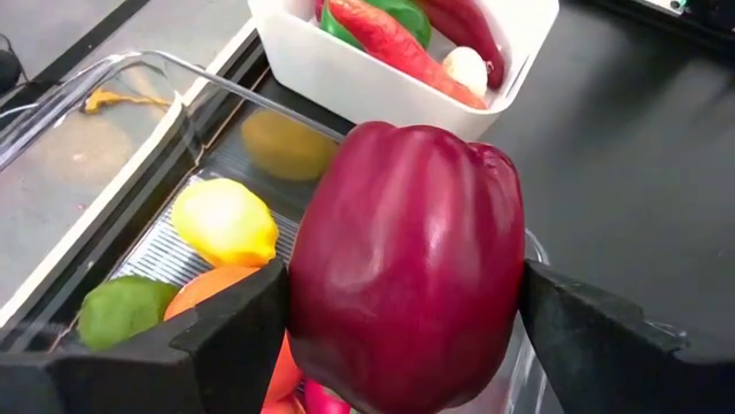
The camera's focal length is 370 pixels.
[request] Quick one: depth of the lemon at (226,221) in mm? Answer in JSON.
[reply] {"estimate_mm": 211}
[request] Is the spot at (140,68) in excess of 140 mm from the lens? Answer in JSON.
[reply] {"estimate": true}
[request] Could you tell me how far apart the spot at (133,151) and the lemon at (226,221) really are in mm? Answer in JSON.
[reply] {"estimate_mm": 95}
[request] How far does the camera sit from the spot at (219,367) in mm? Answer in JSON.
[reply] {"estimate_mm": 67}
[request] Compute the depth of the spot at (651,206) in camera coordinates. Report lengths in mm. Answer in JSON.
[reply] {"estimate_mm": 301}
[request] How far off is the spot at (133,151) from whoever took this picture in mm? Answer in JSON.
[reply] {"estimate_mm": 246}
